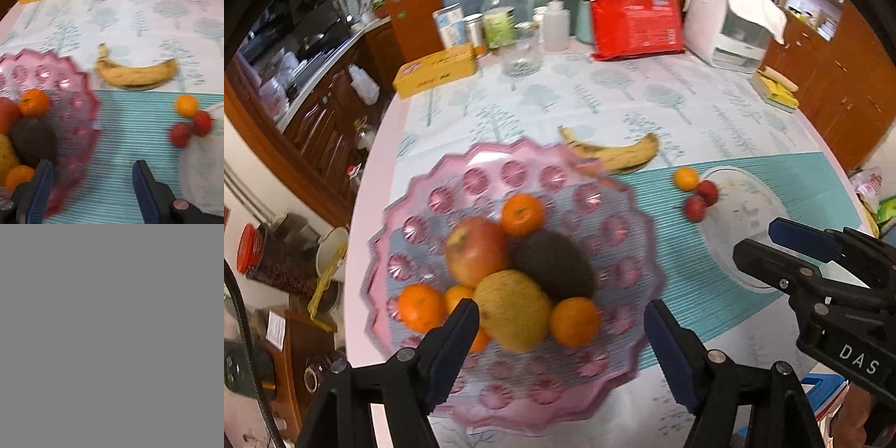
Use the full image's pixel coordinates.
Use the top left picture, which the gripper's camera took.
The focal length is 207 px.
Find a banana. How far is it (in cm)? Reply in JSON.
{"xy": [137, 74], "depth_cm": 29.5}
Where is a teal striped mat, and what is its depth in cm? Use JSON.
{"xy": [125, 115], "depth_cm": 29.9}
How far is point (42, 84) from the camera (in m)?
0.32
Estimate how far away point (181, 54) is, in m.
0.34
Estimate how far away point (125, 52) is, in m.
0.37
